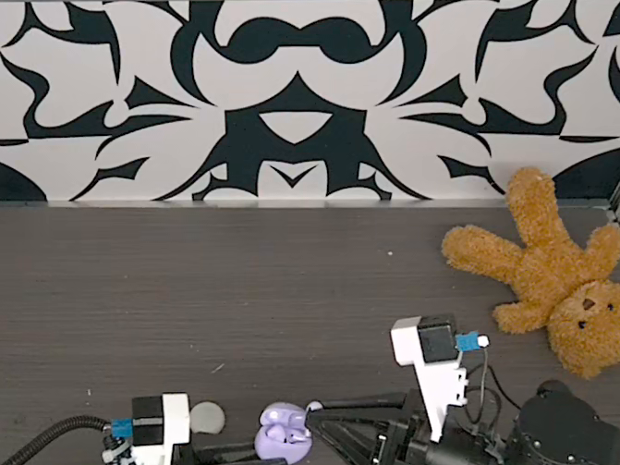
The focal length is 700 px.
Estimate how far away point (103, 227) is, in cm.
123.2
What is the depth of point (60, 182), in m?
1.259
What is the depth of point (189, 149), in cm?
119.1
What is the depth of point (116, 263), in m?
1.200
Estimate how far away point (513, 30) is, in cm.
103.5
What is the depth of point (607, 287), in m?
1.000
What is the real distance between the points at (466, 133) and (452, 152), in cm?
4.5
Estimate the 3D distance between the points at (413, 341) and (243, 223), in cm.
76.6
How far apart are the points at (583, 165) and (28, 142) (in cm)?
96.1
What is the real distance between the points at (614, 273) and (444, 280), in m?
0.245
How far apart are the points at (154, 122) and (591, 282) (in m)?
0.715
